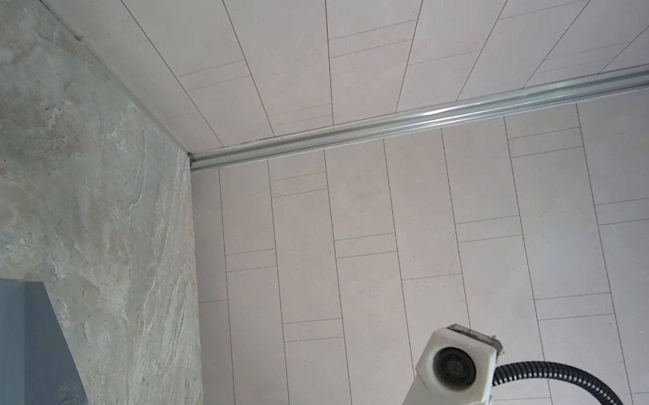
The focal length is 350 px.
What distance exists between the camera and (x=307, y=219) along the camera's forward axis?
2.639 feet

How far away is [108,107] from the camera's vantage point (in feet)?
1.63

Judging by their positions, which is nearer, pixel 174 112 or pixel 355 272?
pixel 174 112

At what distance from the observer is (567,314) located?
733 mm

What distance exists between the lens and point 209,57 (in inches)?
22.59

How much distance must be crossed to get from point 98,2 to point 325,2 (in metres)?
0.29

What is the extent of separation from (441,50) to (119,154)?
54.1cm

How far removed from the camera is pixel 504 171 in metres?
0.81

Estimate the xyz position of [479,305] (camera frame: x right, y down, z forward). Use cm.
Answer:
(31.0, 20.2, 74.3)

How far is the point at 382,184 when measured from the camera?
81.5 cm

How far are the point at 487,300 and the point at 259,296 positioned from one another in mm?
475

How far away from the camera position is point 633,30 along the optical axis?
705 millimetres

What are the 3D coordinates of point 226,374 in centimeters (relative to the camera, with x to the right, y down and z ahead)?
(-22.0, 35.9, 71.6)

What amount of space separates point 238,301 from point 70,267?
17.20 inches

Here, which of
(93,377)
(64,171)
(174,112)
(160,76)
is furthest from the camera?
(174,112)

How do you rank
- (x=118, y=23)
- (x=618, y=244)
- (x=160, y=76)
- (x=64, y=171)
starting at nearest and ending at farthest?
(x=64, y=171) → (x=118, y=23) → (x=160, y=76) → (x=618, y=244)

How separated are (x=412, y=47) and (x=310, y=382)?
2.012 ft

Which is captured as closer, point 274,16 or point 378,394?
point 274,16

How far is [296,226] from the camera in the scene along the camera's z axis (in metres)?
0.80

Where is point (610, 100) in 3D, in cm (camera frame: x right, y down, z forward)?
(55.3, -17.6, 83.1)

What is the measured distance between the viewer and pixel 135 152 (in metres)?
0.55

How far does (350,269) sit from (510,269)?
0.32 m

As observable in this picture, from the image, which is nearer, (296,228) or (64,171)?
(64,171)
